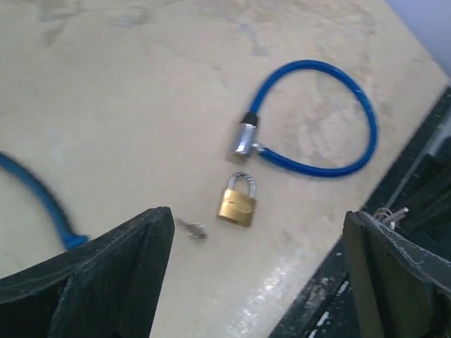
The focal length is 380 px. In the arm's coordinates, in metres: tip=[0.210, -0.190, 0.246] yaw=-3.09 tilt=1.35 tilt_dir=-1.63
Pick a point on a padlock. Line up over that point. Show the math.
Padlock: pixel (236, 206)
Going straight down, the gripper lands at: (143, 293)
Error right in the picture ≈ 0.079 m
Error up in the picture ≈ 0.090 m
Picture right, in the arm's axes = (cos(yaw), sin(yaw)) = (cos(-3.09), sin(-3.09)) = (-0.999, -0.052)
Picture up, in the arm's axes = (-sin(yaw), cos(yaw)) = (0.052, -0.999)
Move = error right × picture right + error up × picture up = 0.079 × (-0.999, -0.052) + 0.090 × (0.052, -0.999) = (-0.074, -0.094) m
New position = tip + move = (0.210, -0.190) + (-0.074, -0.094) = (0.136, -0.284) m
Length of the move = √((-0.074)² + (-0.094)²) = 0.120 m
Lined up already (within 0.02 m)? 0.120 ≥ 0.02, so no
